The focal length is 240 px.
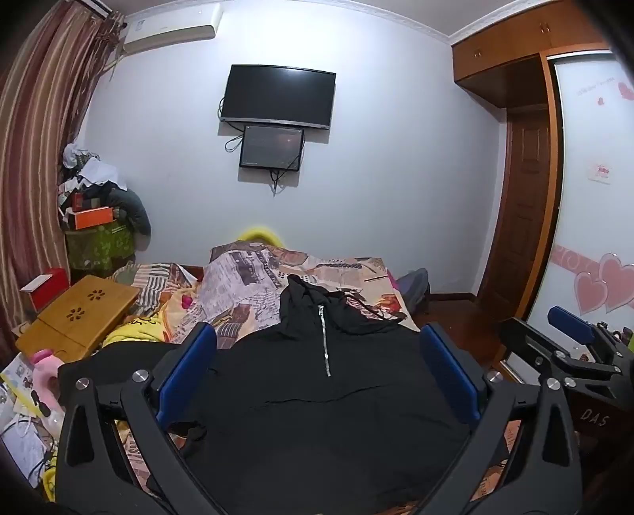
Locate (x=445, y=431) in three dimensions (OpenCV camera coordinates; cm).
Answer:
(19.0, 26.1, 25.4)

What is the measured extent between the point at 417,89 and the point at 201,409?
7.271ft

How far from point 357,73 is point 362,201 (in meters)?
1.001

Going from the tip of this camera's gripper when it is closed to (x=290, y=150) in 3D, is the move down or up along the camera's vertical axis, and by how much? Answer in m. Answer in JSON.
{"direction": "up", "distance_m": 0.712}

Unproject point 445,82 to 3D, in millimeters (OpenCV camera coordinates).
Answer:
(1103, -1502, 1480)

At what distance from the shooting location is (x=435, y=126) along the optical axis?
63.34 inches

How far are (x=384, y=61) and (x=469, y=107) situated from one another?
2.980 ft

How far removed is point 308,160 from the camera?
1568 mm

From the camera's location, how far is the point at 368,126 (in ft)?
5.072

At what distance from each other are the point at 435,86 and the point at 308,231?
1.640 metres

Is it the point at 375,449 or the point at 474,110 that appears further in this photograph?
the point at 474,110

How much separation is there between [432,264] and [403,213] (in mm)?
575

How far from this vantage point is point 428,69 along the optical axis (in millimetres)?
1427

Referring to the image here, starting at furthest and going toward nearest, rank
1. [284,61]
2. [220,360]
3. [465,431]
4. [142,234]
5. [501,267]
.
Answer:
[501,267] → [142,234] → [284,61] → [220,360] → [465,431]

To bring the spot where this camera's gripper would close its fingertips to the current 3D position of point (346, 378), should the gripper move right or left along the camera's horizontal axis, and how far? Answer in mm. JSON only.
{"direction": "right", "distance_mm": 55}

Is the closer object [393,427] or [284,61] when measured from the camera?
[393,427]

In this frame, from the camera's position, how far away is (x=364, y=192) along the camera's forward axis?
170.2 centimetres

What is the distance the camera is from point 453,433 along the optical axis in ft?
0.810

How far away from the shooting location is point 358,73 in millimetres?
1395

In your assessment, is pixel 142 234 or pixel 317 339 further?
pixel 142 234

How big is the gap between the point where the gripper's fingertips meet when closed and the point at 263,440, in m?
0.285

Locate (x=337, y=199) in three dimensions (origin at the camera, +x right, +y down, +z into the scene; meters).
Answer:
(0.141, -0.403, 1.687)

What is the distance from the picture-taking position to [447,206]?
1.853 meters

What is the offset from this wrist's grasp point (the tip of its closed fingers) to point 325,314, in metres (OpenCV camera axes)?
(0.020, 0.110, 0.457)

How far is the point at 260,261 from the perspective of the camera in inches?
35.29

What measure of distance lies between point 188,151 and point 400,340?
1.675 metres

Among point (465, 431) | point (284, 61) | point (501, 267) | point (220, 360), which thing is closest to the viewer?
point (465, 431)
